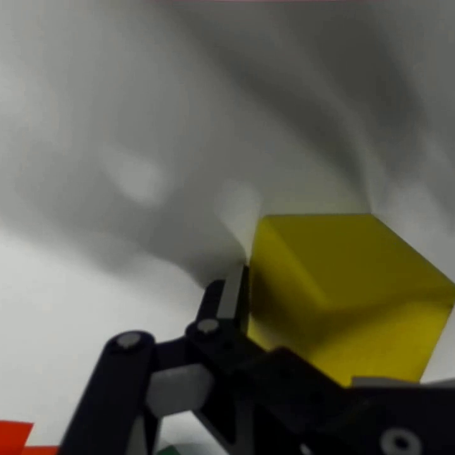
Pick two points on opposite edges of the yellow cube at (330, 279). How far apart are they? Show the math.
True size ≈ 6.8 cm
Opposite edges: (252, 243), (442, 332)
Apparent size = √((442 − 252)² + (332 − 243)²) = 210 px
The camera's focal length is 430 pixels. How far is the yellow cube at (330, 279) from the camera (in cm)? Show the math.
Distance = focal length × true size ÷ apparent size = 430 × 6.8 ÷ 210 = 13.9 cm
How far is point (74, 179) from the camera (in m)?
0.12
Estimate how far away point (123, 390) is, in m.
0.09
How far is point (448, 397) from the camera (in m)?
0.08
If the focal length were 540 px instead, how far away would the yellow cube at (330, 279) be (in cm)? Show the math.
Distance = focal length × true size ÷ apparent size = 540 × 6.8 ÷ 210 = 17.5 cm
